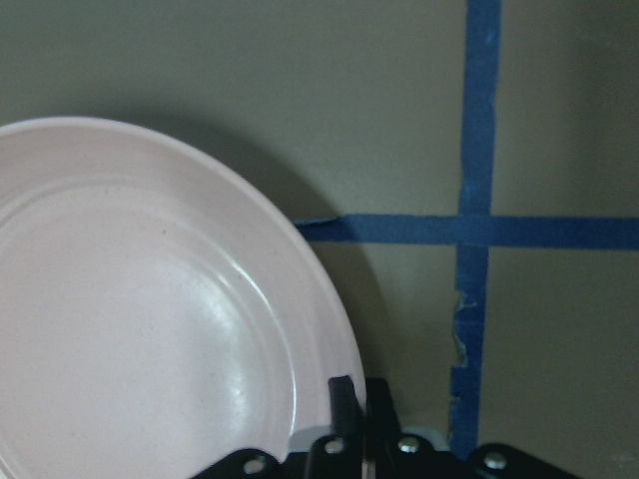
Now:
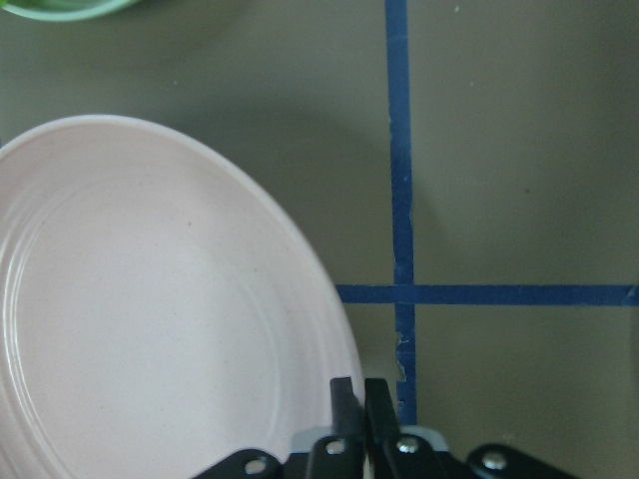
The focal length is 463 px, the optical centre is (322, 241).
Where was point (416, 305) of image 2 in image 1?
[491, 249]
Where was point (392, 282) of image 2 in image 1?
[456, 212]
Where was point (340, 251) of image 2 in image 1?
[375, 162]
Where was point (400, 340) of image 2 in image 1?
[462, 304]
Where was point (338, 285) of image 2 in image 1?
[369, 216]
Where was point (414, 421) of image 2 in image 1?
[475, 427]
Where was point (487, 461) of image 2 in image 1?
on the gripper
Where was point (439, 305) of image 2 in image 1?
[529, 249]
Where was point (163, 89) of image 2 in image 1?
out of view
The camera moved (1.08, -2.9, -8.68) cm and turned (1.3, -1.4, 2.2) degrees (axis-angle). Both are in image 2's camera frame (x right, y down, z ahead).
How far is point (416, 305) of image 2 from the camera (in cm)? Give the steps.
In image 1: (491, 249)
Lens distortion: small
Corrected for the turn = (491, 249) rotated by (-1.3, 1.4, -2.2) degrees = (504, 253)
Parallax in x = 504 - 416 = 88 px
Pixels from centre = 504 - 322 = 182 px
Depth = (focal length * move right - pixels from centre * move ahead) / parallax = (463 * 1.08 - 182 * (-8.68)) / 88 = (500.04 - (-1579.76)) / 88 = 2079.8 / 88 = 23.6 cm
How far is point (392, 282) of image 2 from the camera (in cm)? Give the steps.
In image 1: (456, 212)
Lens distortion: small
Corrected for the turn = (456, 212) rotated by (-1.3, 1.4, -2.2) degrees = (467, 217)
Parallax in x = 467 - 392 = 75 px
Pixels from centre = 467 - 322 = 145 px
Depth = (focal length * move right - pixels from centre * move ahead) / parallax = (463 * 1.08 - 145 * (-8.68)) / 75 = (500.04 - (-1258.6)) / 75 = 1758.64 / 75 = 23.4 cm
